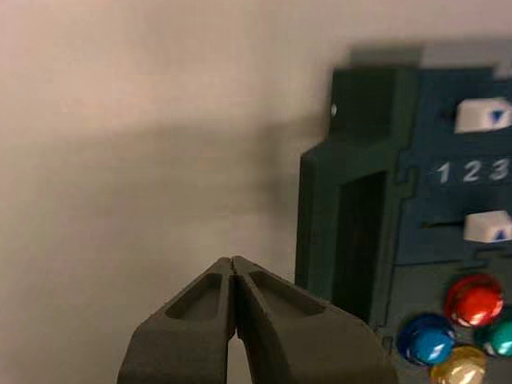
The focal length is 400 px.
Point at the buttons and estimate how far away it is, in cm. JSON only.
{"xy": [475, 300], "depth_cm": 21.9}
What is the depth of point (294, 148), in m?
0.28
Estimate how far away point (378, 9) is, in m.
0.26
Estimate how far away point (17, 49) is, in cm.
25.0
